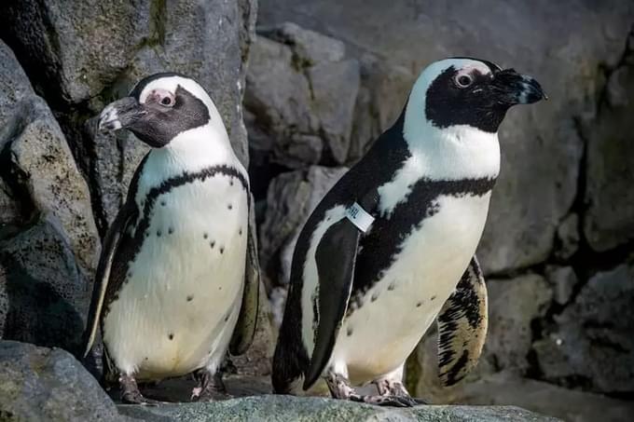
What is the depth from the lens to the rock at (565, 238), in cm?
959.4
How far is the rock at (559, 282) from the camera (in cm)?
959.4
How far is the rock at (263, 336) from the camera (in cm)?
777.7
